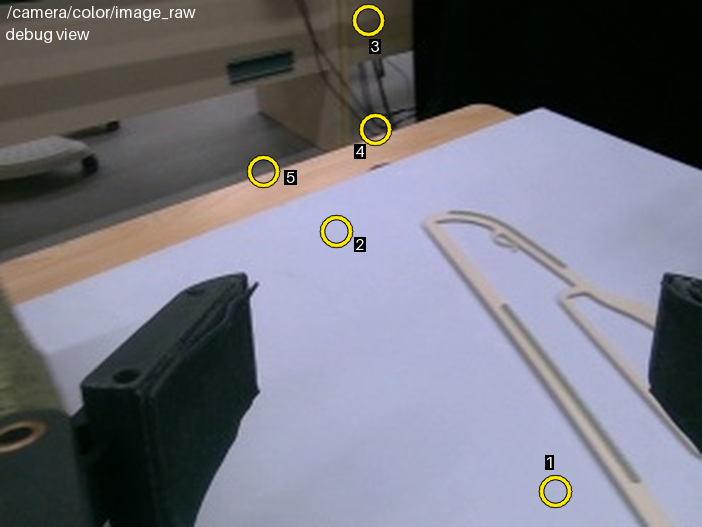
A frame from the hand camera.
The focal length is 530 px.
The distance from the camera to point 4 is 1.94 metres.
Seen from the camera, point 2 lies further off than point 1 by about 0.20 metres.
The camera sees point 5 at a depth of 1.78 metres.
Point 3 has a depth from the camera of 1.63 metres.
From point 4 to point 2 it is 1.55 metres.
